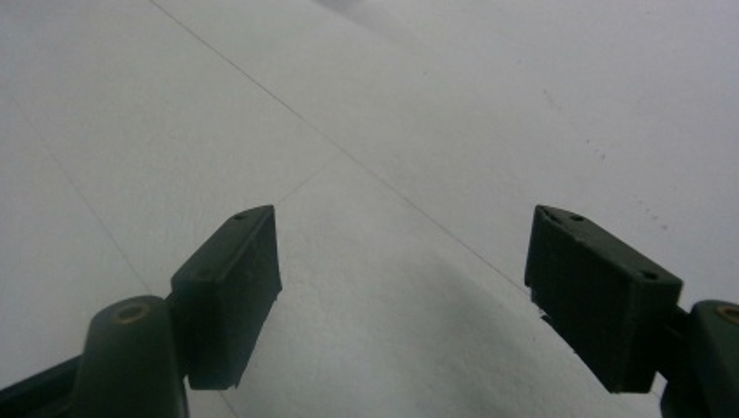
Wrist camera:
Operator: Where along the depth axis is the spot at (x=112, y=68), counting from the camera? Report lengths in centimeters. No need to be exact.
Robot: 20 centimeters
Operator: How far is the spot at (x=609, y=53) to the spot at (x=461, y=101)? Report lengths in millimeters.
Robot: 84 millimeters
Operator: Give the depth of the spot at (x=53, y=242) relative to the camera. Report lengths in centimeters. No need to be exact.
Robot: 15 centimeters
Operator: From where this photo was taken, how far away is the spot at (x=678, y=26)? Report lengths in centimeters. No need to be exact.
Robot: 20 centimeters
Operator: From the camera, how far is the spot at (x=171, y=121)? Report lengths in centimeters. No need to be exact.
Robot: 18 centimeters
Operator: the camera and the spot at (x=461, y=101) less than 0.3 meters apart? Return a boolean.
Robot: true
